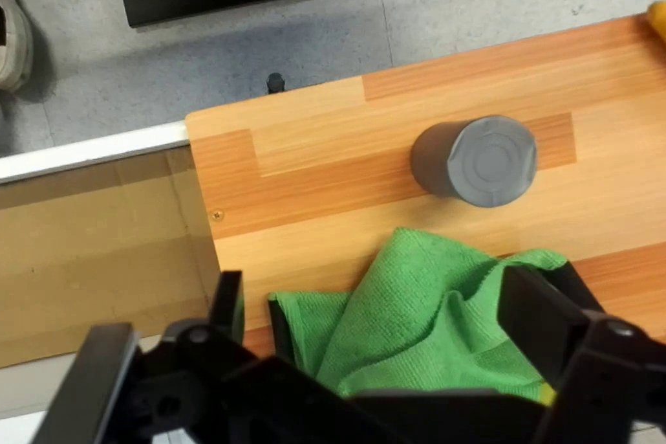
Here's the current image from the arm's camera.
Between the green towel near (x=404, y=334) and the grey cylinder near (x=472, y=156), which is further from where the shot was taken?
the green towel
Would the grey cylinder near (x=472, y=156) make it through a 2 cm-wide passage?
no
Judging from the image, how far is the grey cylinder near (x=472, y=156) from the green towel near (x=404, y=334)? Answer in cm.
10.9 cm
